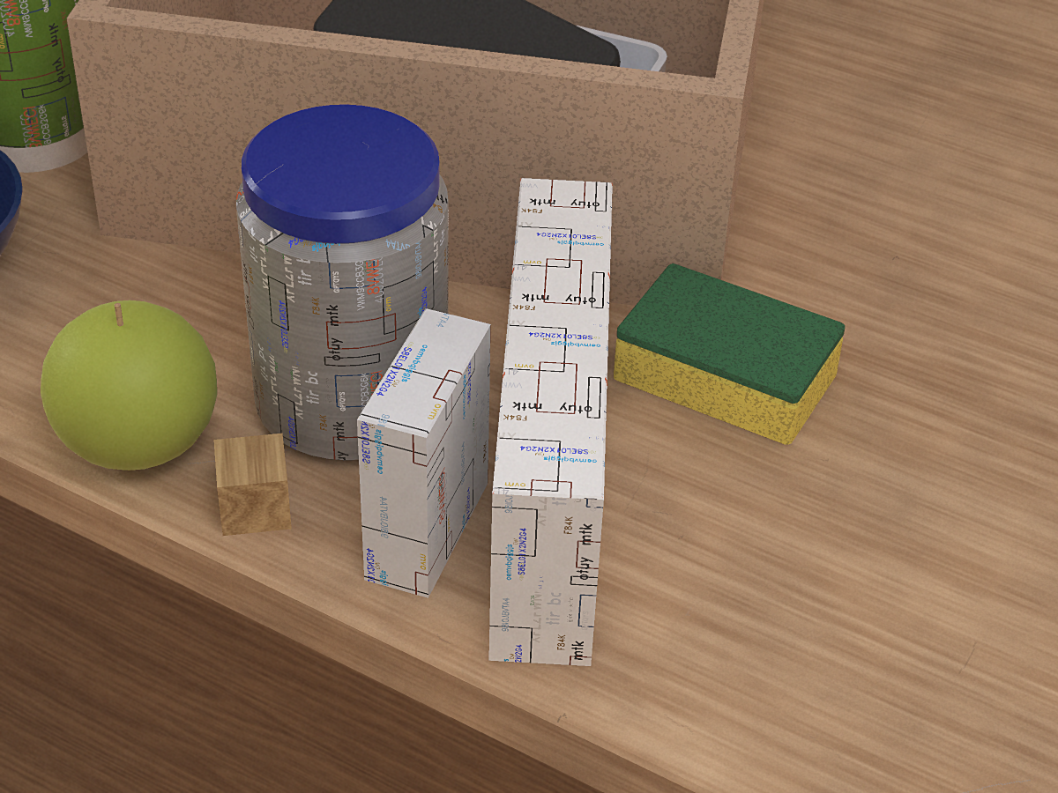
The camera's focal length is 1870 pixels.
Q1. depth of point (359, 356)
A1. approx. 29.5 inches

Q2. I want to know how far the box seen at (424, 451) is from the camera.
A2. approx. 27.0 inches

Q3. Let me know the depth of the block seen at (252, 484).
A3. approx. 29.3 inches

